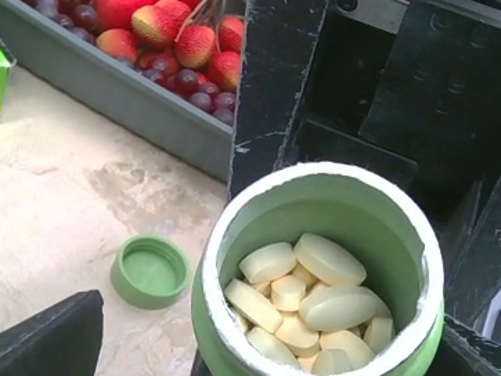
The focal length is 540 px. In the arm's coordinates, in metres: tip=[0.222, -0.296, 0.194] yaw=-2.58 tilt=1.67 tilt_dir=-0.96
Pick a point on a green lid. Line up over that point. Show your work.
Green lid: pixel (151, 268)
Spot straight below the gripper: (248, 313)
Gap right in the image ≈ 0.000 m
Gap up in the image ≈ 0.161 m
Image right, in the arm's axes = (cos(yaw), sin(yaw)) = (cos(-2.58), sin(-2.58)) = (-0.846, -0.533)
Image up, in the arm's axes = (-sin(yaw), cos(yaw)) = (0.533, -0.846)
Move = gap right × image right + gap up × image up = 0.000 × (-0.846, -0.533) + 0.161 × (0.533, -0.846) = (0.086, -0.136) m
New position = tip + move = (0.222, -0.296) + (0.086, -0.136) = (0.308, -0.432) m
Distance to move = √(0.086² + (-0.136)²) = 0.161 m
Lined up before the move (within 0.02 m)? 0.161 ≥ 0.02, so no
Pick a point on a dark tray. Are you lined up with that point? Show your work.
Dark tray: pixel (71, 64)
Spot straight below the gripper: (248, 313)
Gap right in the image ≈ -0.102 m
Gap up in the image ≈ 0.297 m
Image right, in the arm's axes = (cos(yaw), sin(yaw)) = (cos(-2.58), sin(-2.58)) = (-0.846, -0.533)
Image up, in the arm's axes = (-sin(yaw), cos(yaw)) = (0.533, -0.846)
Move = gap right × image right + gap up × image up = -0.102 × (-0.846, -0.533) + 0.297 × (0.533, -0.846) = (0.245, -0.197) m
New position = tip + move = (0.222, -0.296) + (0.245, -0.197) = (0.467, -0.493) m
Distance to move = √(0.245² + (-0.197)²) = 0.314 m
Lined up (within 0.02 m)? 0.314 ≥ 0.02, so no
